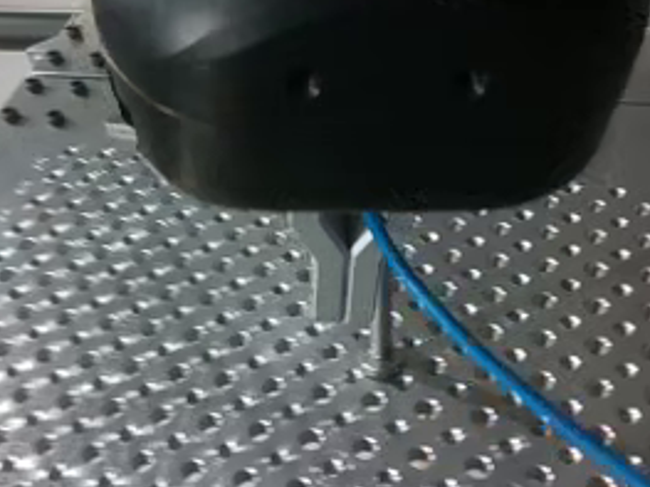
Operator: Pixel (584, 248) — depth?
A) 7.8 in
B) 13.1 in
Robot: B
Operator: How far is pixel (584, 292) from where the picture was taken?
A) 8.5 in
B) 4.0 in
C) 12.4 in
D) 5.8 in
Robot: C
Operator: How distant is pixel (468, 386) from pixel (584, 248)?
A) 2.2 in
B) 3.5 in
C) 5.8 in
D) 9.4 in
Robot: B
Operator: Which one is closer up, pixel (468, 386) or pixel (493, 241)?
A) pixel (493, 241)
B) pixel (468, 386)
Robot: B
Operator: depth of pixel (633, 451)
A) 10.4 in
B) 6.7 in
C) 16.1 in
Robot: A
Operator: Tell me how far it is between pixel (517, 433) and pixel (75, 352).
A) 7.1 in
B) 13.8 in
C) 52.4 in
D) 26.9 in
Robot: A
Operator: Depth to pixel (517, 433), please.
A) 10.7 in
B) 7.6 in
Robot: A
